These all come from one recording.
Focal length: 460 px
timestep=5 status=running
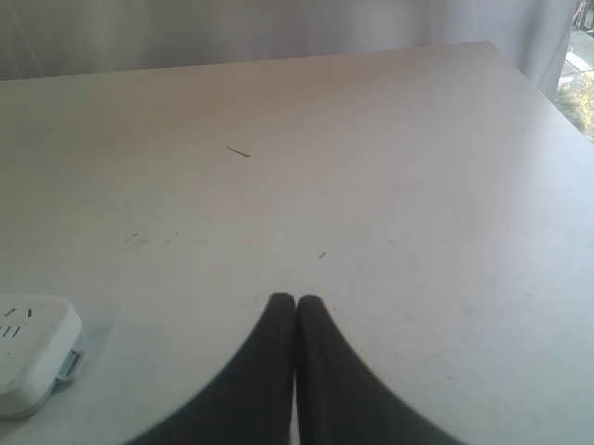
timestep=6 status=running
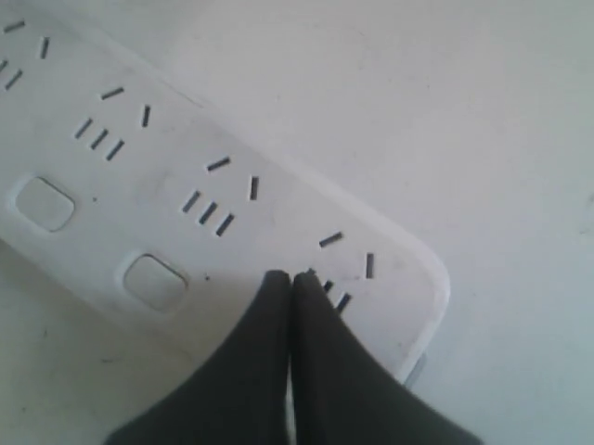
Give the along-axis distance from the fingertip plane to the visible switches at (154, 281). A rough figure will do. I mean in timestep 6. 32 mm
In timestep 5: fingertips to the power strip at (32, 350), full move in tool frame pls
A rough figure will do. 139 mm to the left, 90 mm down, 104 mm forward
